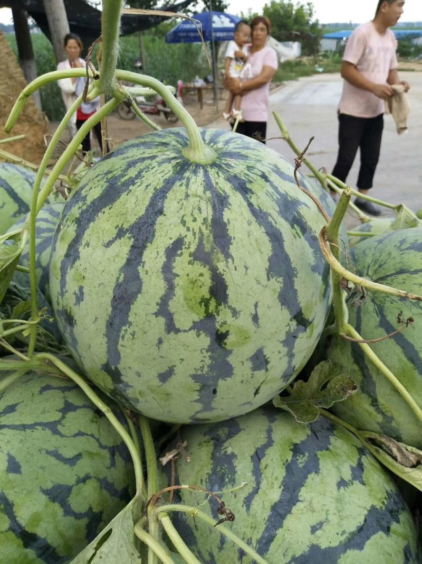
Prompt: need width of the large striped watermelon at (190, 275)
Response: 10 in

